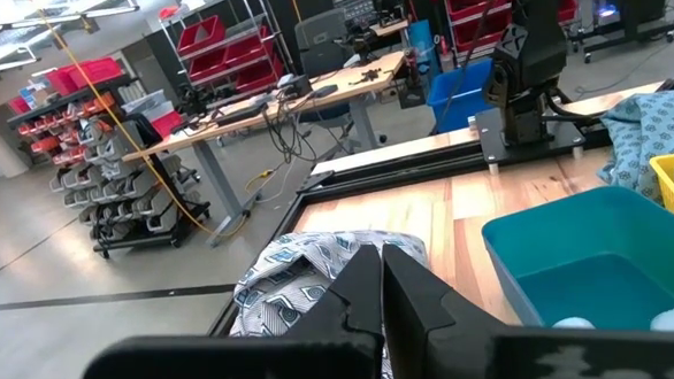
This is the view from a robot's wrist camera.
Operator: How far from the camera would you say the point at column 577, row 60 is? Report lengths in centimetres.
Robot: 346 cm
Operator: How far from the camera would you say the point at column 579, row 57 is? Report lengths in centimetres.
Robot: 350 cm
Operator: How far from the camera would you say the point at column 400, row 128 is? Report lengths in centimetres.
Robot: 301 cm
